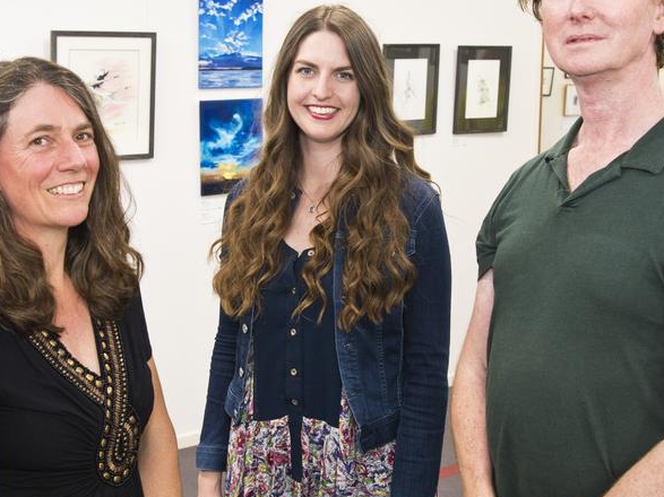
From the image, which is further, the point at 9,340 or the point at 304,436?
the point at 304,436

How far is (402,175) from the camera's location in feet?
7.12

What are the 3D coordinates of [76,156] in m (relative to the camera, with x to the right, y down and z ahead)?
(-0.47, -0.17, 1.64)

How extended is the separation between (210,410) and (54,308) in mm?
774

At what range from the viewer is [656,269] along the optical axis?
1.62 meters

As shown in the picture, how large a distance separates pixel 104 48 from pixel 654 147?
3136mm

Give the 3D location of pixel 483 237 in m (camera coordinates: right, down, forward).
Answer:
(0.33, -0.02, 2.04)

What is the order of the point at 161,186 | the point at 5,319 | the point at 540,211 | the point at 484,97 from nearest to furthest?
the point at 5,319, the point at 540,211, the point at 161,186, the point at 484,97

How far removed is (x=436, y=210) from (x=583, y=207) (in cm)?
46

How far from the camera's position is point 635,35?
1723mm

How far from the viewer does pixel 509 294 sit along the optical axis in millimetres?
1872

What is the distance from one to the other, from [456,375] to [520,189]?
1.51 ft

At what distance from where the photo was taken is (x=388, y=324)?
6.90 feet

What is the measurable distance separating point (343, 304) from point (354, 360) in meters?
0.13

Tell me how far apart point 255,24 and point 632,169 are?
11.0 ft

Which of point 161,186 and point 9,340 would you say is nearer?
point 9,340

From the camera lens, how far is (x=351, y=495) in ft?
6.90

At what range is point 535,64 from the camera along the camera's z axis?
6.12m

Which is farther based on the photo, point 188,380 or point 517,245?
point 188,380

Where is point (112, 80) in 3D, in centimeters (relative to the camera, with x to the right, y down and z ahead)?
(-105, -81, 430)

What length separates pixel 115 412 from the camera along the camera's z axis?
1673mm

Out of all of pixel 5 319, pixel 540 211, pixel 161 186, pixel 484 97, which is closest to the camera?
pixel 5 319

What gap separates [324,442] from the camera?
2097 mm
